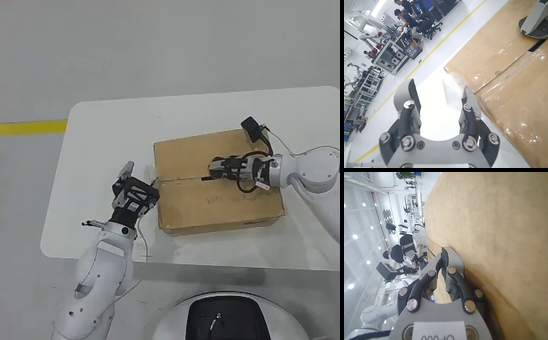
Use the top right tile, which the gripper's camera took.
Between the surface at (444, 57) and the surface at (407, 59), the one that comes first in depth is the surface at (444, 57).
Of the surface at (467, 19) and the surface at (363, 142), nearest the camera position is the surface at (467, 19).
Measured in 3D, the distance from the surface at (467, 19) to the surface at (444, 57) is 1.11 meters.
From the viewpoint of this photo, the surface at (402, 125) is 0.06 meters away.
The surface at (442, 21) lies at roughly 2.97 meters from the camera.
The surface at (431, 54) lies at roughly 2.18 meters from the camera.
